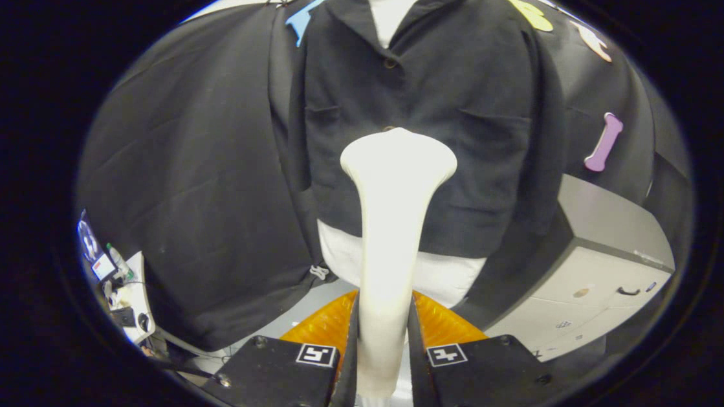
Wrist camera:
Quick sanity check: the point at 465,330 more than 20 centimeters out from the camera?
no

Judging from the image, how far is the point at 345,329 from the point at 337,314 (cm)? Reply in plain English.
The straight-line distance between the point at 345,329 and the point at 337,314 is 1.6 centimeters.

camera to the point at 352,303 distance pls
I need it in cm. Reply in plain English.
The distance from the camera to the point at 352,303 is 12.0 centimeters.

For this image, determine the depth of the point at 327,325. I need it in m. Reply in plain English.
The range from the camera to the point at 327,325 is 0.092 meters.

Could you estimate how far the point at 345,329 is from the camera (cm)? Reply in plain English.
The point at 345,329 sits 9.0 centimeters from the camera.

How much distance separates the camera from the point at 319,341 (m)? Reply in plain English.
The camera sees the point at 319,341 at a depth of 0.076 meters.

